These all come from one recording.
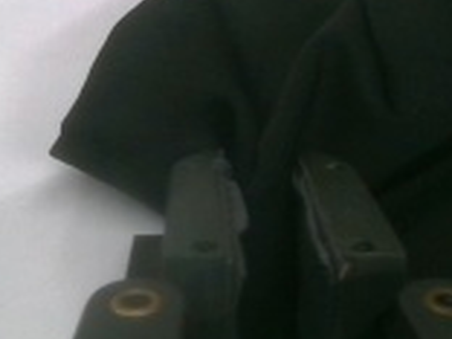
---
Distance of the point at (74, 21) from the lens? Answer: It's 128 mm away.
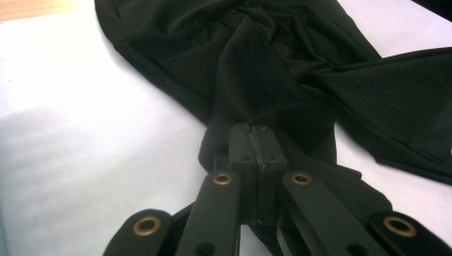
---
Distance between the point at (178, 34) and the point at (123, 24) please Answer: About 58 mm, straight-line.
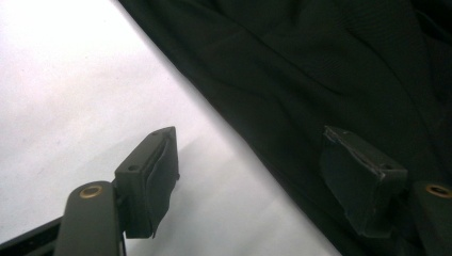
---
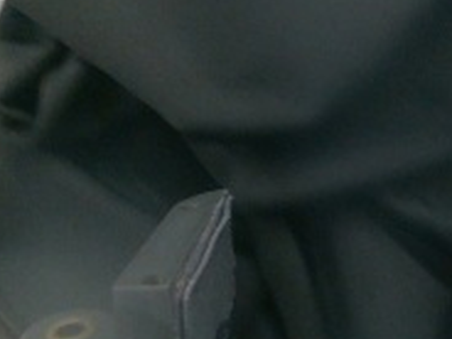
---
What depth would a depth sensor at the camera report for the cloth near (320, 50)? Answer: About 138 mm from the camera.
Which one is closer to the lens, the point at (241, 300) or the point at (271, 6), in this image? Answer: The point at (241, 300) is closer.
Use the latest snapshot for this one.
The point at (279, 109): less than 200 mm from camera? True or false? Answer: True.
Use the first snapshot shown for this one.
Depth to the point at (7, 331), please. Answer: 102 mm, roughly.
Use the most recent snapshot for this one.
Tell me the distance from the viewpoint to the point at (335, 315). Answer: 104 mm.
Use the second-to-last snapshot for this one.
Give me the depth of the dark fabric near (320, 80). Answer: About 140 mm from the camera.
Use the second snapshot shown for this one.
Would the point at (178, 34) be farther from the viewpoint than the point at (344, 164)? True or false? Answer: True.
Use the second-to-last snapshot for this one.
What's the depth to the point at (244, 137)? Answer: It's about 125 mm away.
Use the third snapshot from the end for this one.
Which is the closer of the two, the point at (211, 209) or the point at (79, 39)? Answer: the point at (211, 209)
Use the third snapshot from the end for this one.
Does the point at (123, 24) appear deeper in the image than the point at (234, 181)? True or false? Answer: True.
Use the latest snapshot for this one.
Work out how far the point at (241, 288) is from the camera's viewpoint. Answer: I'd say 115 mm.
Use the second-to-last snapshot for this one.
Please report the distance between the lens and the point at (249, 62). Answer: Somewhere near 134 mm.
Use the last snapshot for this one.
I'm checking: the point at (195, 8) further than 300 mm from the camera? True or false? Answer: False.
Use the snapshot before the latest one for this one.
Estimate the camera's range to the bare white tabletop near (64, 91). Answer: Close to 124 mm.
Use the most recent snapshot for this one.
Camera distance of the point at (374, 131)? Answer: 132 mm from the camera.
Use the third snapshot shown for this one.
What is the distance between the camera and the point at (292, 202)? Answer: Looks like 116 mm.
